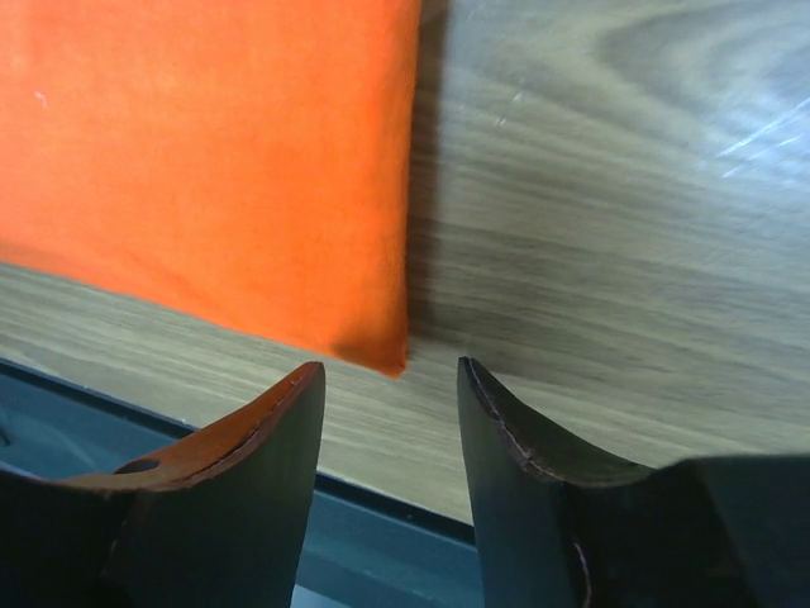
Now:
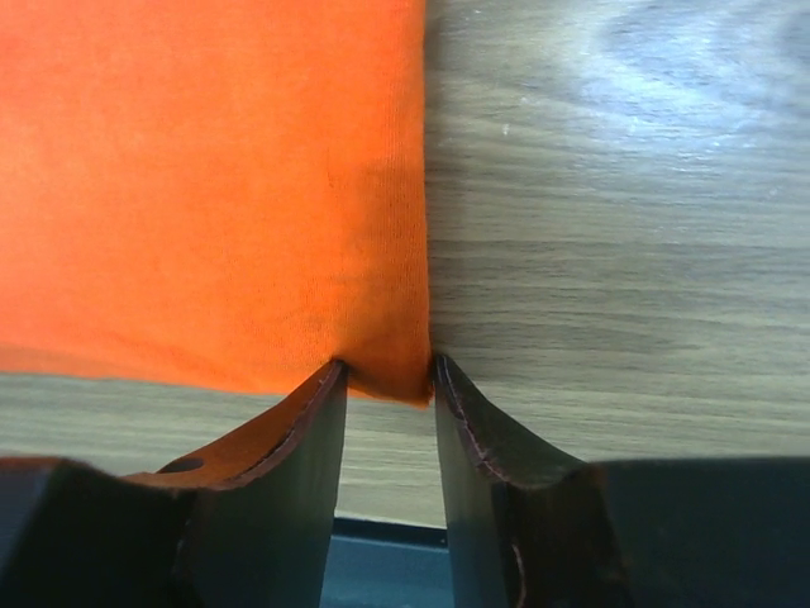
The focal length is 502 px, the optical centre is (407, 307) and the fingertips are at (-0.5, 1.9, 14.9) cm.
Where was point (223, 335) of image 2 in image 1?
[225, 273]
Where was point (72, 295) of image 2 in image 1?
[101, 213]
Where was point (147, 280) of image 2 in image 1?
[164, 210]
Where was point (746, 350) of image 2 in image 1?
[712, 382]
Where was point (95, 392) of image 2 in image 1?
[118, 307]
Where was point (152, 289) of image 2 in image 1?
[167, 219]
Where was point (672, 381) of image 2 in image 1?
[637, 400]
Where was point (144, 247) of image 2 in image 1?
[166, 180]
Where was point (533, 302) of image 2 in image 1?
[510, 295]
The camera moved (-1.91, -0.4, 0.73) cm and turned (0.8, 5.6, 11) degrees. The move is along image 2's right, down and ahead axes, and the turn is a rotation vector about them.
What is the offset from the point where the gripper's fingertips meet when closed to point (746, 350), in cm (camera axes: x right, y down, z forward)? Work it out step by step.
Same point in image 1: (712, 382)
Lens distortion: small
Without the rotation = (712, 382) rotated by (-0.8, -5.6, -11) degrees = (658, 333)
Shift in x = 658 - 746 = -88 px
Pixels from centre = 658 - 407 = 251 px
Depth = (focal length * move right - pixels from centre * move ahead) / shift = (502 * (-1.91) - 251 * 0.73) / (-88) = (-958.82 - 183.23) / (-88) = -1142.05 / (-88) = 13.0 cm
Right of the camera = (x - centre x) * depth / focal length = (746 - 407) * 13.0 / 502 = 8.8 cm
Down from the camera = (y - centre y) * depth / focal length = (350 - 307) * 13.0 / 502 = 1.1 cm
Offset = (right, down, depth) - fingertips = (8.8, 1.1, 13.0) - (-0.5, 1.9, 14.9) = (9.3, -0.8, -1.9) cm
Is that point where the fingertips would close? no
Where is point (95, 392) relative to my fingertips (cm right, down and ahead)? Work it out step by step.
Same point in image 1: (118, 307)
Lens distortion: small
Without the rotation = (118, 307) rotated by (-0.8, -5.6, -11) degrees = (55, 378)
Shift in x = 55 - 95 = -40 px
Pixels from centre = 55 - 407 = -352 px
Depth = (focal length * move right - pixels from centre * move ahead) / shift = (502 * (-1.91) - (-352) * 0.73) / (-40) = (-958.82 - (-256.96)) / (-40) = -701.86 / (-40) = 17.5 cm
Right of the camera: about -11.0 cm
Down from the camera: about 3.0 cm
Offset = (right, down, depth) - fingertips = (-11.0, 3.0, 17.5) - (-0.5, 1.9, 14.9) = (-10.5, 1.1, 2.6) cm
Is that point where the fingertips would close? no
